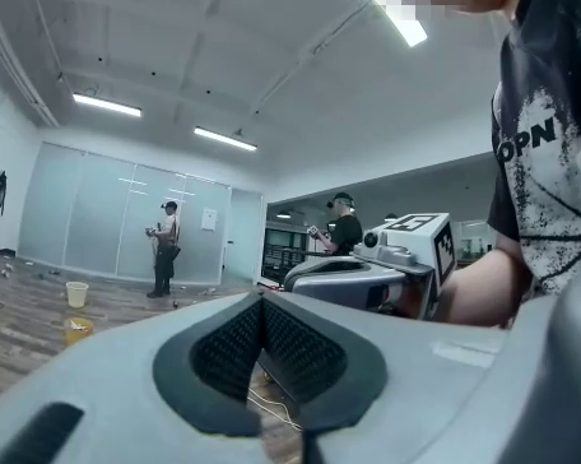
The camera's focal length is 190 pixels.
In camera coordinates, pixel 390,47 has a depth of 181 cm.
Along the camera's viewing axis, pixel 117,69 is 179 cm out.
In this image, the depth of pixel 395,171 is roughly 265 cm.
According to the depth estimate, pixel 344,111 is 318 cm from the camera.
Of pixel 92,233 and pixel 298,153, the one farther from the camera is pixel 298,153.
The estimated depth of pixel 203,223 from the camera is 406 cm.
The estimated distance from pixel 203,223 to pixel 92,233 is 234 cm.
